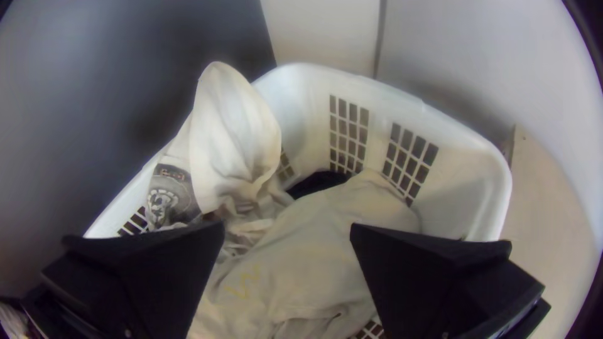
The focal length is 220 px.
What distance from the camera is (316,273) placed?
274 mm

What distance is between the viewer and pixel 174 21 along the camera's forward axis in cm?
54.3

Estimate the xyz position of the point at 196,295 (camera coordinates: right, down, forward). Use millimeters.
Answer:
(-37, 51, 74)

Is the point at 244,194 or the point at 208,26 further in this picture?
the point at 208,26

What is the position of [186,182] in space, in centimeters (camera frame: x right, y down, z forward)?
(-15.3, 1.4, 31.0)

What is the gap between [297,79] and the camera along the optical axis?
37.2 centimetres

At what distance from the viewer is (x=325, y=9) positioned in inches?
20.41

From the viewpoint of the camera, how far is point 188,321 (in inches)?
2.58

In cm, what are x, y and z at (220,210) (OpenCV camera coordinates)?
(-10.7, 6.0, 33.8)

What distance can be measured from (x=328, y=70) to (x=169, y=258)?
0.349 metres

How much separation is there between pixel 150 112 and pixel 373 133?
2.511 feet

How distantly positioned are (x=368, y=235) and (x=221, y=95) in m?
0.262

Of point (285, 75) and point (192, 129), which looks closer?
point (192, 129)

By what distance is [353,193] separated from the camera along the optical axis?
0.354 metres

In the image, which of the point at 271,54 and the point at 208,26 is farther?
the point at 271,54

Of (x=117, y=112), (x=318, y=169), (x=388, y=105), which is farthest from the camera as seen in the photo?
(x=117, y=112)

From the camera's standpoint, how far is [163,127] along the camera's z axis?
2.485 ft

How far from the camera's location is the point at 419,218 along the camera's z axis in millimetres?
325

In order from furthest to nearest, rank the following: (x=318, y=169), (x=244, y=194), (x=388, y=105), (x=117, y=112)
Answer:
(x=117, y=112) > (x=318, y=169) > (x=244, y=194) > (x=388, y=105)

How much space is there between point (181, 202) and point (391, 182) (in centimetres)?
35.6

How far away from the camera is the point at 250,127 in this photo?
1.023ft

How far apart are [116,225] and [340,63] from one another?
0.758 m

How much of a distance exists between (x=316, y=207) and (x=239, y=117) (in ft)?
0.609
